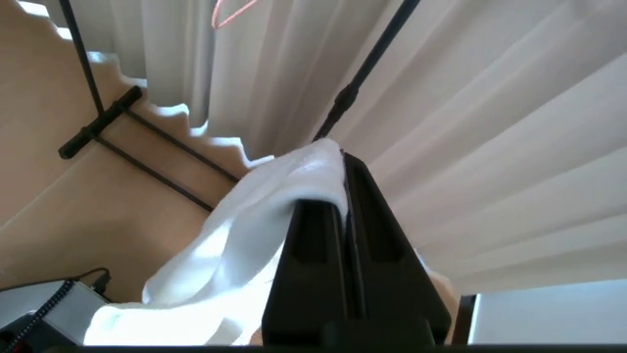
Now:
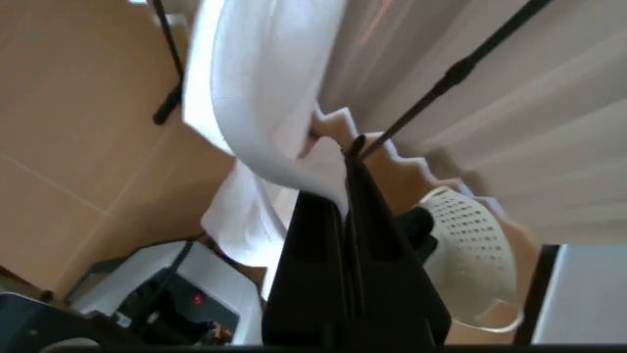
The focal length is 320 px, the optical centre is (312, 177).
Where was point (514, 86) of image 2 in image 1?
[410, 128]
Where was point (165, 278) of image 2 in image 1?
[25, 328]
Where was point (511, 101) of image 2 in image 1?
[411, 144]
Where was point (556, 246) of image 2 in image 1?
[473, 296]
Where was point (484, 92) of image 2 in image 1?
[387, 135]
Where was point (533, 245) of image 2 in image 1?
[452, 296]
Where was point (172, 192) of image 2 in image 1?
[68, 232]
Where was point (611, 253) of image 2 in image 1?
[516, 298]
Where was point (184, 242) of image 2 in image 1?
[62, 282]
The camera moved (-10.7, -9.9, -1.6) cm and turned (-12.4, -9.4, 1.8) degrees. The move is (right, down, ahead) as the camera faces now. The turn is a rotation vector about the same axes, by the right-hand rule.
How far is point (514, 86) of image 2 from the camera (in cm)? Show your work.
In image 1: (410, 128)
Lens distortion: small
Without the rotation = (410, 128) rotated by (12.4, 9.4, -1.8) degrees = (477, 43)
Shift in y = 43 - 86 = -43 px
Pixels from centre = 43 - 177 = -134 px
Depth = (focal length * move down - pixels from centre * move ahead) / shift = (320 * (-9.9) - (-134) * (-1.6)) / (-43) = (-3168 - 214.4) / (-43) = -3382.4 / (-43) = 78.7 cm
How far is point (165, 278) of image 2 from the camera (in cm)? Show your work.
In image 1: (25, 328)
Lens distortion: small
Without the rotation = (25, 328) rotated by (12.4, 9.4, -1.8) degrees = (126, 245)
Shift in x = 126 - 165 = -39 px
Pixels from centre = 126 - 312 = -186 px
Depth = (focal length * move right - pixels from centre * move ahead) / shift = (320 * (-10.7) - (-186) * (-1.6)) / (-39) = (-3424 - 297.6) / (-39) = -3721.6 / (-39) = 95.4 cm
